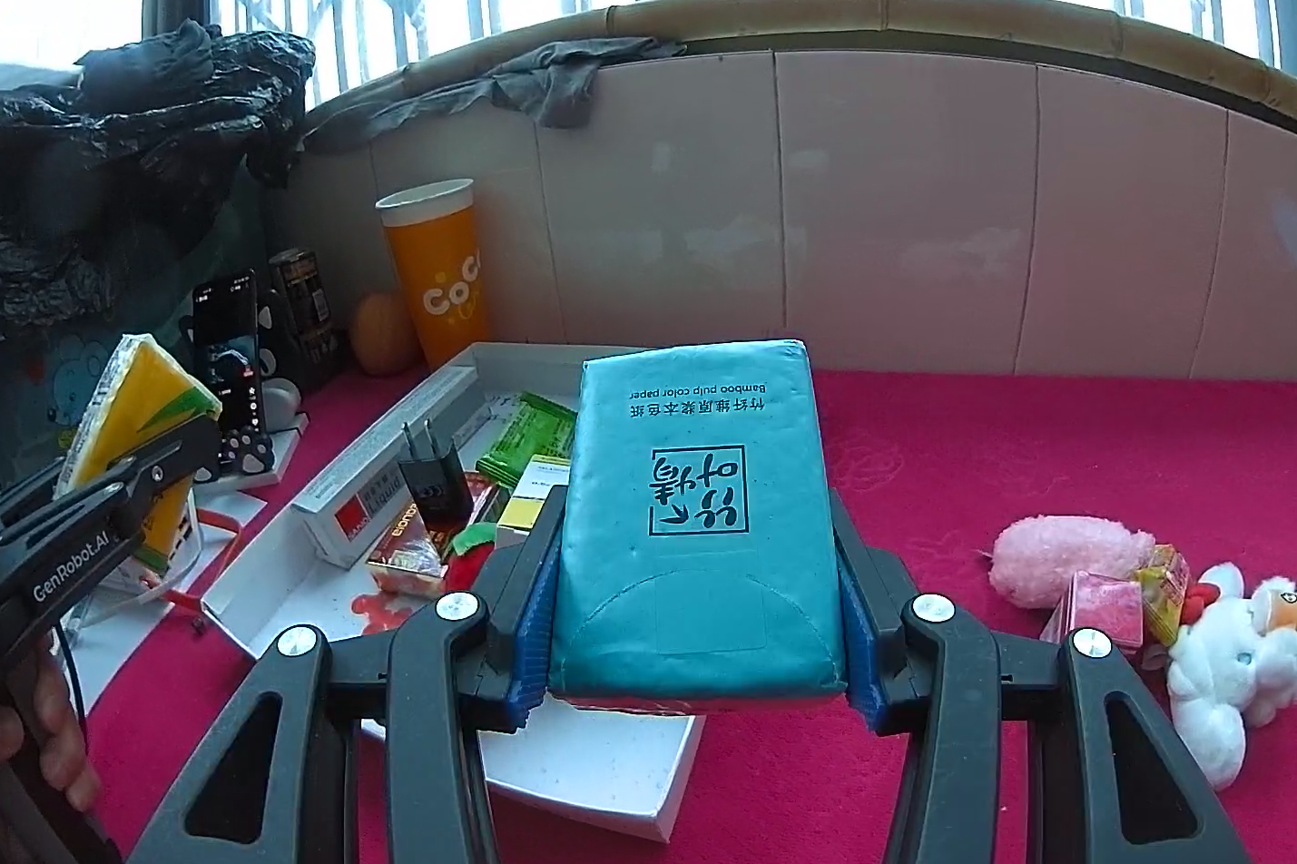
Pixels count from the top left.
1. If the robot finishes with the teal tissue pack and moves on to the charger, is its sideways motion in the image to the right or left? Return JSON.
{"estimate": "left"}
2. To make 'the charger is ___ the camera than the teal tissue pack' true, which would you put in the blank, farther from or closer to? Return JSON.
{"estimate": "farther from"}
3. If a tool must reach the charger from the side not facing the teal tissue pack, is that left or right, from the camera's view? Return JSON.
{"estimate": "left"}
4. Towing the charger and the teal tissue pack away from the lens together, is the teal tissue pack the trailing one? Return JSON.
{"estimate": "yes"}
